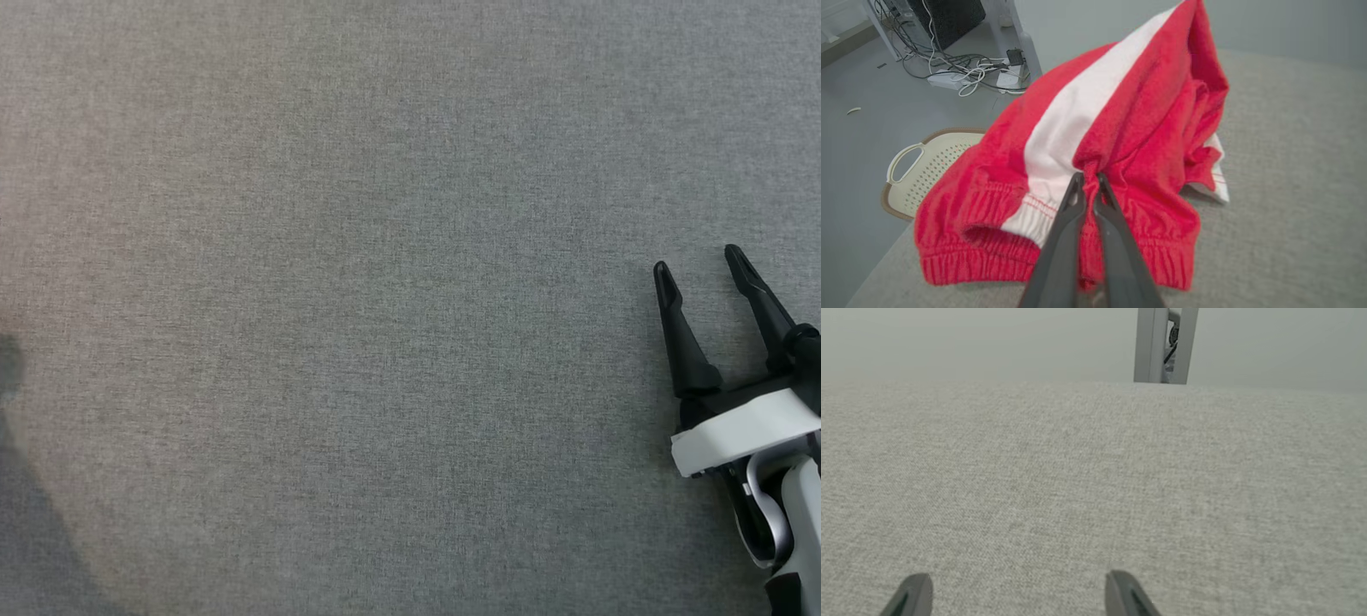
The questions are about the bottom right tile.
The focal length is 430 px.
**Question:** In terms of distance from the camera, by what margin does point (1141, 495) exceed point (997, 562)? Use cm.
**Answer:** 3.2 cm.

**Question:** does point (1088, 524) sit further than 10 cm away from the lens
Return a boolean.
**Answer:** True

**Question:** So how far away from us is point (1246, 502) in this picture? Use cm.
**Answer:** 15.7 cm.

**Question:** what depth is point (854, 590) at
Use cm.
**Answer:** 11.5 cm.

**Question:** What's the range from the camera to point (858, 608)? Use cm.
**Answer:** 10.9 cm.

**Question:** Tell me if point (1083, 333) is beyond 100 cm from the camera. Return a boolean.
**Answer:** False

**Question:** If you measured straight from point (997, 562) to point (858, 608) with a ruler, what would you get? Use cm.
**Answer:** 4.2 cm.

